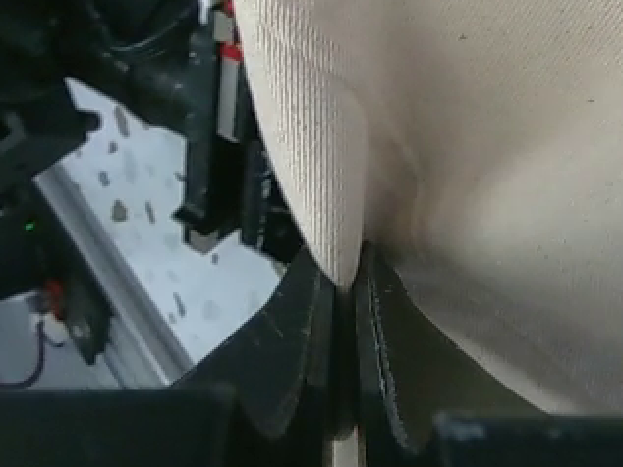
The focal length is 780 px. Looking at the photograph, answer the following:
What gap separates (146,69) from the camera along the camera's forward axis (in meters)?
0.258

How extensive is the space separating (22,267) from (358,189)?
49.9cm

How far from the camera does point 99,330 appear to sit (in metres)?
0.559

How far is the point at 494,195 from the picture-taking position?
0.157m

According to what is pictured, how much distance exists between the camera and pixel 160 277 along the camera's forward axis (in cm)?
48.1

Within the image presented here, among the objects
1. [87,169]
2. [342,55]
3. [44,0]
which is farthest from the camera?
[87,169]

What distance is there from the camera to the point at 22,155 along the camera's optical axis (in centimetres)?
30.3

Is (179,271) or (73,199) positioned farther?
(73,199)

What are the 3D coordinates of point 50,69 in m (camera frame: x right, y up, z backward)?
(-0.092, 0.058, -0.272)

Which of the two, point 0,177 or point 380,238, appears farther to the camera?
point 0,177

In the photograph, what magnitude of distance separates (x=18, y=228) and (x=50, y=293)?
0.054m

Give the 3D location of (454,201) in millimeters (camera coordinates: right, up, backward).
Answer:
(29, 7, -156)

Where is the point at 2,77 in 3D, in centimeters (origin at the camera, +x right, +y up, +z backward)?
(-10.2, 5.2, -25.6)

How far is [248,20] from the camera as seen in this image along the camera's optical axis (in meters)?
0.123

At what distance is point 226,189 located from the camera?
26.3 centimetres

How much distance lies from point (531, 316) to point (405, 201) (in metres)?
0.039

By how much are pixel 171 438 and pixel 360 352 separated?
5.8 cm

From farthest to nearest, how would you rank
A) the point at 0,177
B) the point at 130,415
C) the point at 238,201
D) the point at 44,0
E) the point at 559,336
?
the point at 0,177, the point at 238,201, the point at 44,0, the point at 559,336, the point at 130,415

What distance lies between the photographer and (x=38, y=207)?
0.571 metres

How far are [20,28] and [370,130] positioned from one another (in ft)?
0.500

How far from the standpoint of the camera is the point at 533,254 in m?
0.159

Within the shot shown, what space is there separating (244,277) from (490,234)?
0.254 metres

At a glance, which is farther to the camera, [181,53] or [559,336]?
[181,53]
